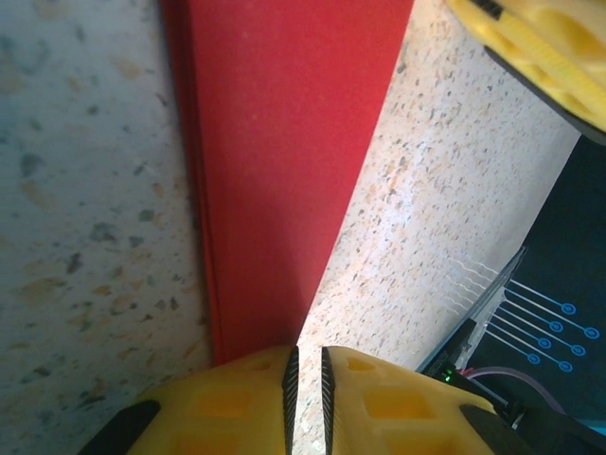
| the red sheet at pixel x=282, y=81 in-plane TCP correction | 4 millimeters left, then 67 millimeters up |
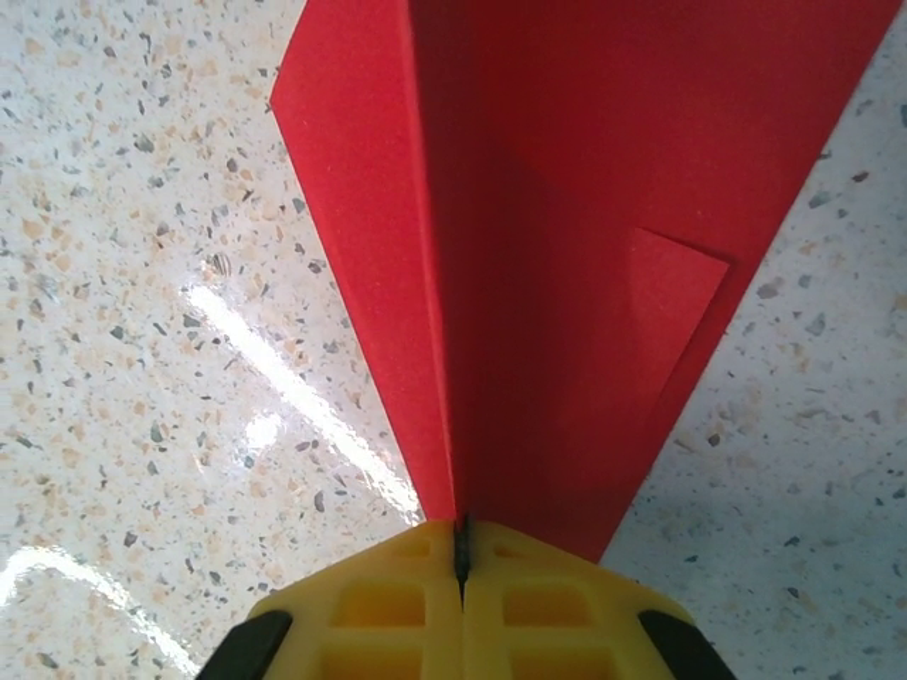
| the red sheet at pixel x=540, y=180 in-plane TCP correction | 13 millimeters right, then 55 millimeters up |
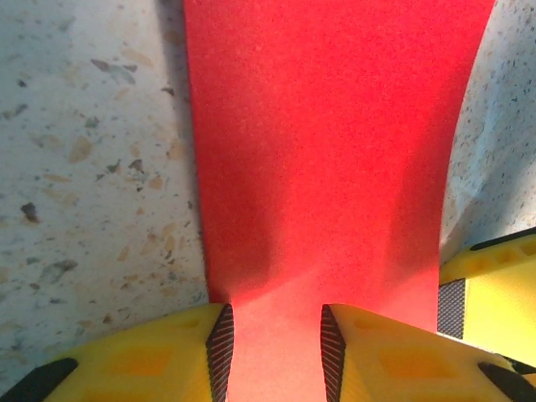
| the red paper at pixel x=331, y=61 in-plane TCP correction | 12 millimeters right, then 59 millimeters up |
